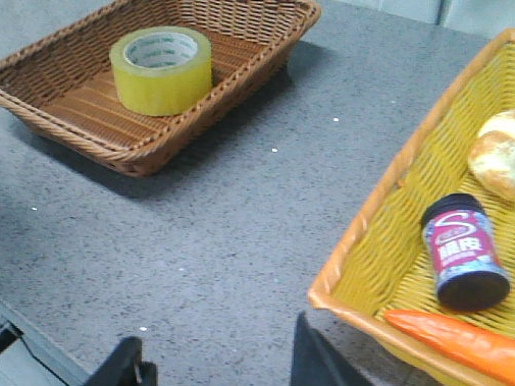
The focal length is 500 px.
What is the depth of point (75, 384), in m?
0.40
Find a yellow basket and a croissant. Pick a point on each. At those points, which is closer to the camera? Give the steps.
Yellow basket: pixel (375, 272), depth ≈ 36.7 cm
Croissant: pixel (505, 152), depth ≈ 42.4 cm
Comparison: 36.7 < 42.4
Answer: yellow basket
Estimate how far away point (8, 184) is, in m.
0.51
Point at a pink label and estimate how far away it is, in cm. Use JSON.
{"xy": [460, 239], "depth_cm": 35.9}
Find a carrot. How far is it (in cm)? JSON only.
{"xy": [507, 359], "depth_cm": 31.2}
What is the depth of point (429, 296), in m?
0.38
